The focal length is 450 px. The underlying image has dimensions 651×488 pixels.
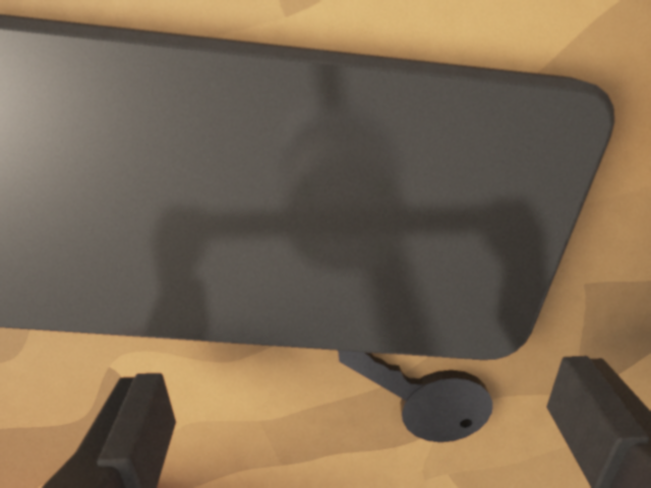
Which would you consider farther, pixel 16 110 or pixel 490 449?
pixel 490 449

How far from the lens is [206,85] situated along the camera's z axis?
0.088m

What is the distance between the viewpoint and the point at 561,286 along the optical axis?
0.400 feet

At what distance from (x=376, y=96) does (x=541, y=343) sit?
88 millimetres

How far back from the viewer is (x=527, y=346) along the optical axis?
13.2 cm

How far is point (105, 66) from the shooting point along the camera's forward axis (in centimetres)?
8.6

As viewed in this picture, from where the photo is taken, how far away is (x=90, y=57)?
85mm

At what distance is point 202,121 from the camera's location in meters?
0.091

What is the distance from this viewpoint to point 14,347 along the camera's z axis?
12.8cm

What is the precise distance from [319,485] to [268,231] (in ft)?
0.347

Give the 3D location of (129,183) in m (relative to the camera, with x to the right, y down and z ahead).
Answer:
(-0.042, -0.013, 0.097)

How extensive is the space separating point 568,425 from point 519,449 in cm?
5.1

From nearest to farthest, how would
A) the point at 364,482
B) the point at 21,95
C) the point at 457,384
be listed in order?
the point at 21,95 → the point at 457,384 → the point at 364,482

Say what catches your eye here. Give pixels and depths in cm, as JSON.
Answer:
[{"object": "key", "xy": [429, 398], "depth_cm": 13.6}, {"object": "phone", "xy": [283, 191], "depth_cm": 9.9}]

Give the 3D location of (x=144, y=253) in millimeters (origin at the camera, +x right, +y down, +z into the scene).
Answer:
(-42, 2, 105)

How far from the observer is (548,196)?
10.0 centimetres

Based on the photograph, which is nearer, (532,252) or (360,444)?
(532,252)
